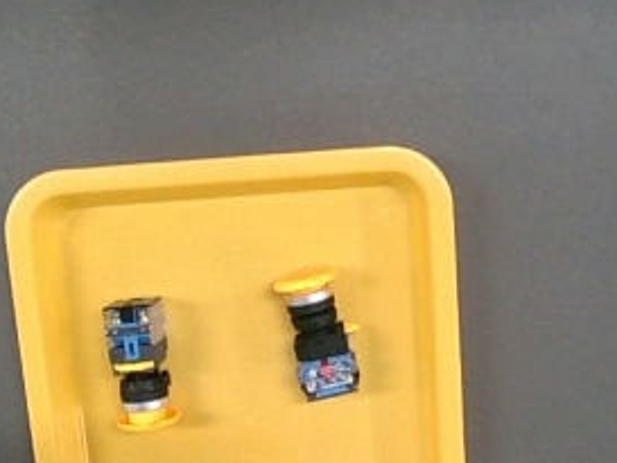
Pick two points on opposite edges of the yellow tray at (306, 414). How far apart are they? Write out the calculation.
Real size ≈ 26.7 cm
Edge pixels: (32, 434), (460, 404)
Apparent size = √((460 − 32)² + (434 − 404)²) = 429 px
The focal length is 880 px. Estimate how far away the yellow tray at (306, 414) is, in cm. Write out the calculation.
Depth = focal length × real size ÷ apparent size = 880 × 26.7 ÷ 429 = 54.8 cm
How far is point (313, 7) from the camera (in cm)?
52.1
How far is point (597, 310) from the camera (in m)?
0.55
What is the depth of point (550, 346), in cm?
55.2
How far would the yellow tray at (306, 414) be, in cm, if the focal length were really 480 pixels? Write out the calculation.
Depth = focal length × real size ÷ apparent size = 480 × 26.7 ÷ 429 = 29.9 cm
